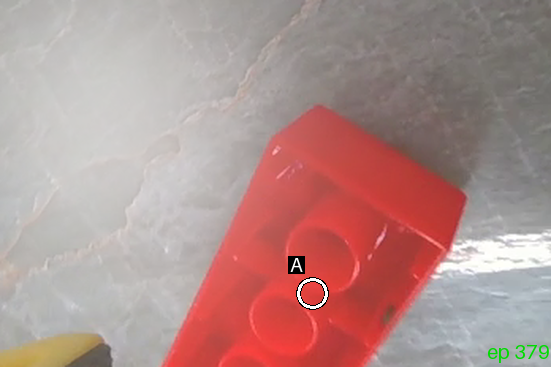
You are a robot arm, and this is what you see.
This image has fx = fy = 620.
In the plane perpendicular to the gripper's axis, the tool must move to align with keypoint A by 0.008 metres to the left and 0.003 metres up.
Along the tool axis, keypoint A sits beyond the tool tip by 0.012 metres.
